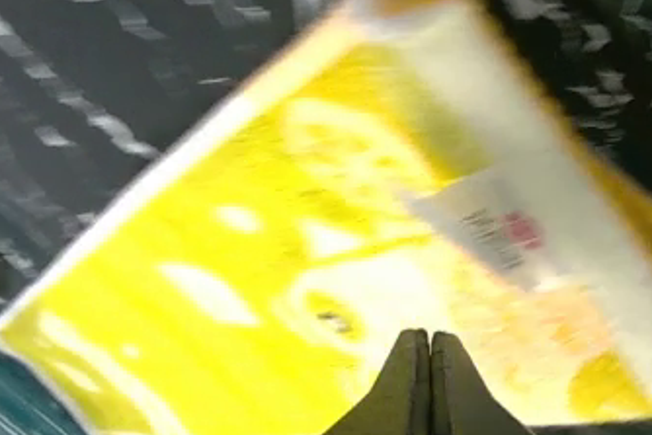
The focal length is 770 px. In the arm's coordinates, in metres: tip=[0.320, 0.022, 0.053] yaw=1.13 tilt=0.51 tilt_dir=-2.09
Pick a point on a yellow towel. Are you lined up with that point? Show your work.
Yellow towel: at (389, 184)
Where the gripper would land: (486, 263)
Error right in the image ≈ -0.027 m
Error up in the image ≈ 0.006 m
Image right, in the arm's axes = (cos(yaw), sin(yaw)) = (cos(1.13), sin(1.13)) = (0.427, 0.904)
Image up, in the arm's axes = (-sin(yaw), cos(yaw)) = (-0.904, 0.427)
Move = error right * image right + error up * image up = -0.027 * (0.427, 0.904) + 0.006 * (-0.904, 0.427) = (-0.017, -0.022) m
Target = tip + move = (0.320, 0.022) + (-0.017, -0.022) = (0.303, 0.000) m
Distance to move = sqrt((-0.017)^2 + (-0.022)^2) = 0.028 m
Lined up (within 0.02 m)? 0.028 >= 0.02, so no
